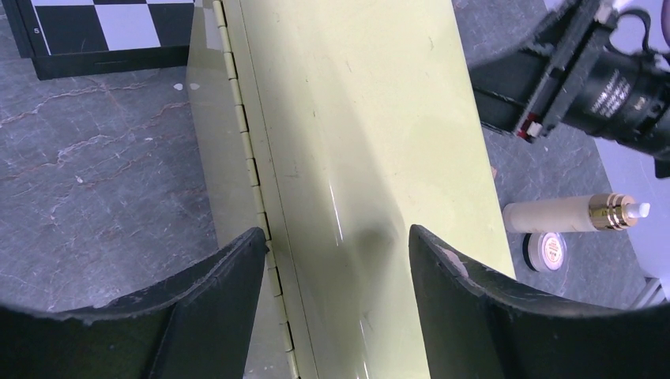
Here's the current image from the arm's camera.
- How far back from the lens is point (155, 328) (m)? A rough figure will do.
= 0.06
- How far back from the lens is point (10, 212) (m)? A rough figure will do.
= 0.24
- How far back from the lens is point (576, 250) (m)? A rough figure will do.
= 0.55
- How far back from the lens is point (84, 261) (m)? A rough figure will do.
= 0.26
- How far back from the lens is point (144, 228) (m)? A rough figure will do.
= 0.28
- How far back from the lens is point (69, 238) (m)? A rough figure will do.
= 0.26
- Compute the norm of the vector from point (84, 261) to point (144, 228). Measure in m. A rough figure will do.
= 0.05
